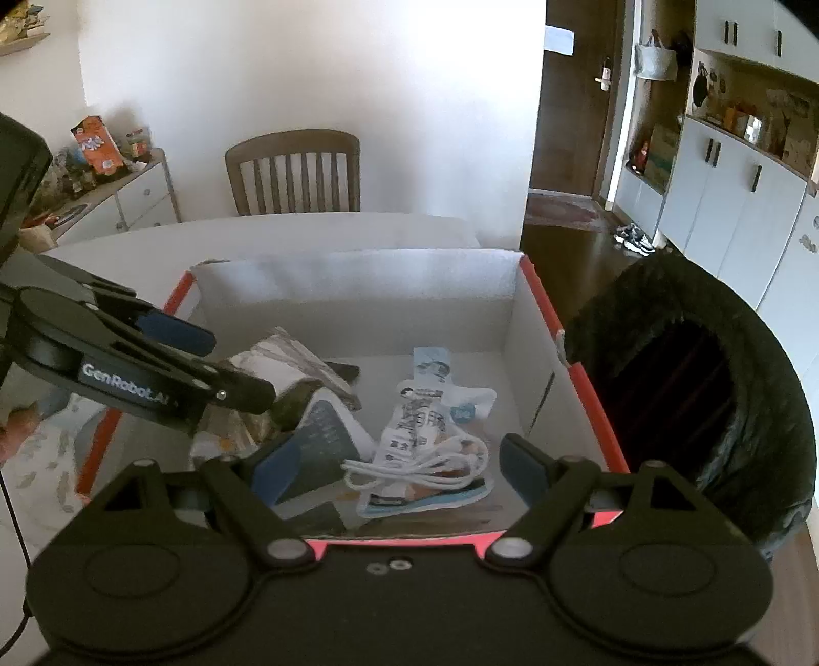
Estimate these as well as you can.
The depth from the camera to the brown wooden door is 219.6 cm.
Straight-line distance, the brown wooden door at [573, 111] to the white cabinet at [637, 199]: 80.0 cm.
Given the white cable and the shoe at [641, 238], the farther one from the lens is the shoe.
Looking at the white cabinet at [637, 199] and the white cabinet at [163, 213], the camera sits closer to the white cabinet at [163, 213].
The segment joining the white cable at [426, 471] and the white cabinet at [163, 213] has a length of 138.7 cm.
